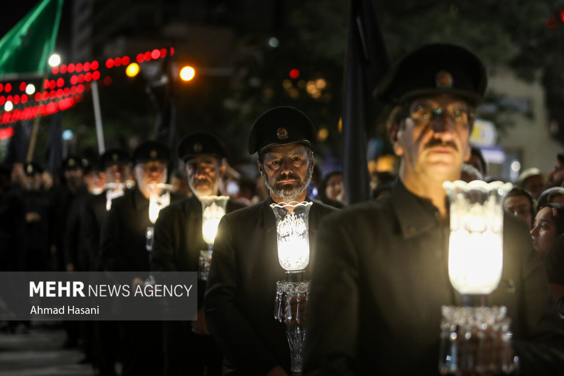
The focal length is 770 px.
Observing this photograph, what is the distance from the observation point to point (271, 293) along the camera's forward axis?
15.1ft

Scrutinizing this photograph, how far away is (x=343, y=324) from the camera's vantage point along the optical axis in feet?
9.11

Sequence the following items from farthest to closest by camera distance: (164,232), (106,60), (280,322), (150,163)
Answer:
(106,60) > (150,163) > (164,232) > (280,322)

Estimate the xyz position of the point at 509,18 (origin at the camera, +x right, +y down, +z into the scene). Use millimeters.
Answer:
(8062, -5994, 27172)

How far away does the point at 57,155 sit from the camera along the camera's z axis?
19.1m

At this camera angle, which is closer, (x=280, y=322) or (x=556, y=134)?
(x=280, y=322)

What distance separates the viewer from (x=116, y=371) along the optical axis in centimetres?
1073

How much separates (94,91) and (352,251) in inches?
606

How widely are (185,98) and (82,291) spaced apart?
24.3 m

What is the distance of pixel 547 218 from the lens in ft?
20.2

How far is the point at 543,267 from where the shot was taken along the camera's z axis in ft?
9.66

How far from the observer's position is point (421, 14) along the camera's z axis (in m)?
27.4

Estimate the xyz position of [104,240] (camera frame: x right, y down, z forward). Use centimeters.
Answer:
(-199, 59, 858)

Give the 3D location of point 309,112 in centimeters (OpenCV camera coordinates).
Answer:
(116, -319, 3244)

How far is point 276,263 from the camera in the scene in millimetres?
4641

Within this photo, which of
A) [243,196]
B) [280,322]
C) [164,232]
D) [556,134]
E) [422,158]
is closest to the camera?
[422,158]

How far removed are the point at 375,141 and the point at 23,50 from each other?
71.1ft

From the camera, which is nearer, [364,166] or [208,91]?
[364,166]

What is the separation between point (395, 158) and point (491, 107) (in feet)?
17.4

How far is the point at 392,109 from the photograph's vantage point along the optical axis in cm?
312

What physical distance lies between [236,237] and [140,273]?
3951 millimetres

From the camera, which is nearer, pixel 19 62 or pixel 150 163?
pixel 150 163

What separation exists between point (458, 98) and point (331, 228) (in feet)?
2.26
